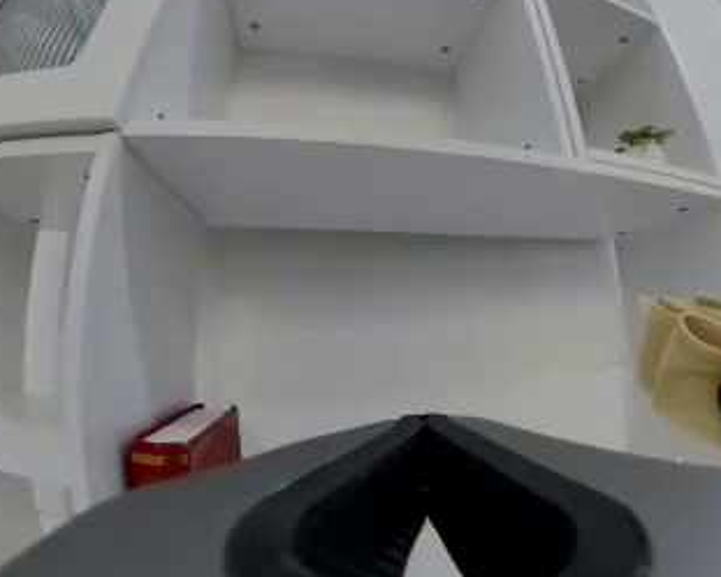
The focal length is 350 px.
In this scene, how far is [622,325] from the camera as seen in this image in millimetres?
530

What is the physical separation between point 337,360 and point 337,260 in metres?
0.143

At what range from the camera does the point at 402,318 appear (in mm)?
511

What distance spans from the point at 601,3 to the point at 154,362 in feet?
2.391

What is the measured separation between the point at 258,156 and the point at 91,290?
16.1 cm

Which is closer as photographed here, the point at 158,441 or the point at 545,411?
the point at 158,441

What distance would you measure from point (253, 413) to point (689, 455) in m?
0.660

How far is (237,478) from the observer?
0.254 feet

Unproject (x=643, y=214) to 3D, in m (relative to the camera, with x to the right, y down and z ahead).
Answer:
(0.394, -0.095, 0.387)

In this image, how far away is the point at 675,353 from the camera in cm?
14.4

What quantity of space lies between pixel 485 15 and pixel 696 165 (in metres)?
0.388

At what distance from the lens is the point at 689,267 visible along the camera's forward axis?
384 millimetres

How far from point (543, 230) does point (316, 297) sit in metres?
0.357

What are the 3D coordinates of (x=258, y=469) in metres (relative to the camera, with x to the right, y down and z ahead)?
(-0.025, 0.044, 0.082)

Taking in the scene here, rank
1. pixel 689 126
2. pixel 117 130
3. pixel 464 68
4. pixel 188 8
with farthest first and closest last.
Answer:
pixel 464 68, pixel 689 126, pixel 188 8, pixel 117 130

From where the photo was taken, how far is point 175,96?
0.314m

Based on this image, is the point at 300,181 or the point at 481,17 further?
the point at 481,17

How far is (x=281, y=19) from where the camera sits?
444mm

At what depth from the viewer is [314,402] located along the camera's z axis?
0.492 metres

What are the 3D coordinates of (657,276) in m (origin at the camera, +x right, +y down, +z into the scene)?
(0.475, -0.005, 0.447)

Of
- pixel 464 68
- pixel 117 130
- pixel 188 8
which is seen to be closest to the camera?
pixel 117 130

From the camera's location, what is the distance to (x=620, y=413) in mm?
515

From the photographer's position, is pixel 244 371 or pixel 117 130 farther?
pixel 244 371
